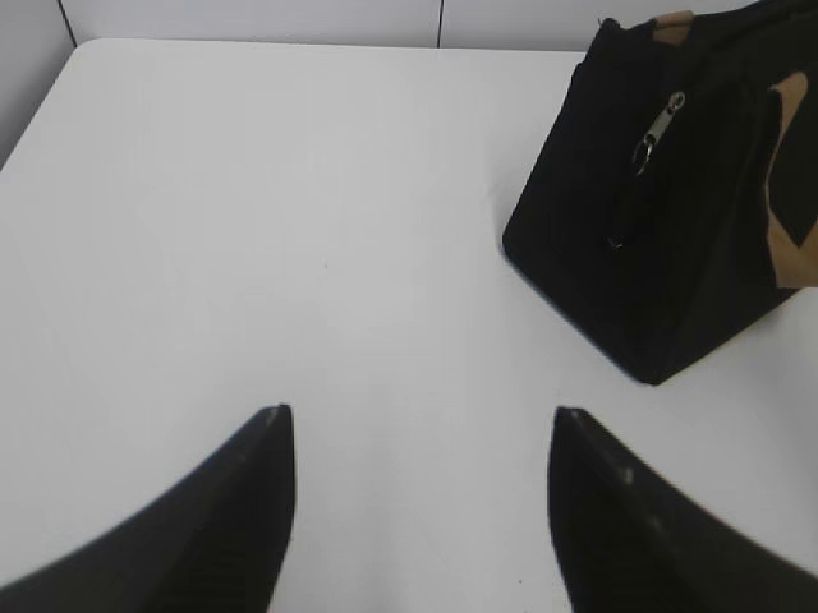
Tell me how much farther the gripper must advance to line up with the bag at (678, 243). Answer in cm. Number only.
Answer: 23
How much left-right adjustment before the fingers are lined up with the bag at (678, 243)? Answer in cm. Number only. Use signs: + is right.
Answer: +14
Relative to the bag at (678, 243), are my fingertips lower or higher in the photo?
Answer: lower
